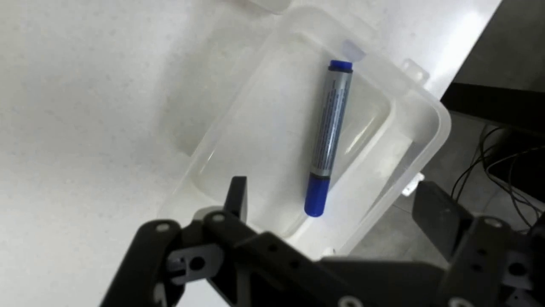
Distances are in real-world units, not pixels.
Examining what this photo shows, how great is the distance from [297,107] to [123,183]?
167 millimetres

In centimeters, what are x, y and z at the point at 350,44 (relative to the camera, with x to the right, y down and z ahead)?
(6.0, -8.6, 24.4)

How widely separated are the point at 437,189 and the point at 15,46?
0.312 meters

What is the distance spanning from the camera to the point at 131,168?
0.897 feet

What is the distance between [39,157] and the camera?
0.888 ft

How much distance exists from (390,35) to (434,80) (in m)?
0.052

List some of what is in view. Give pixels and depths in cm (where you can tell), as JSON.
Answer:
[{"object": "clear lunch box", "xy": [440, 124]}, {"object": "blue marker", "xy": [327, 137], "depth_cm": 24.7}]

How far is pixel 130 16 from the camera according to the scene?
0.238 meters

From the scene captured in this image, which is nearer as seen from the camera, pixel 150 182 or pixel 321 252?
pixel 150 182

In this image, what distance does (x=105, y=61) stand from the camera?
0.812 ft

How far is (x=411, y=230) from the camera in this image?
1.305m

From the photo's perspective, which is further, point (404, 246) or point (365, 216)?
point (404, 246)

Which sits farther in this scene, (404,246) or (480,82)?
(404,246)

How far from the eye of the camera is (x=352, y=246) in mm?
297

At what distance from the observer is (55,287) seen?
310 millimetres

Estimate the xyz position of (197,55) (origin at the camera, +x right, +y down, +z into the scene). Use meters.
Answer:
(-0.060, -0.078, 0.246)

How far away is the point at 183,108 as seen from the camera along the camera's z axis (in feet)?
0.846

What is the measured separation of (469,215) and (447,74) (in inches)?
6.49
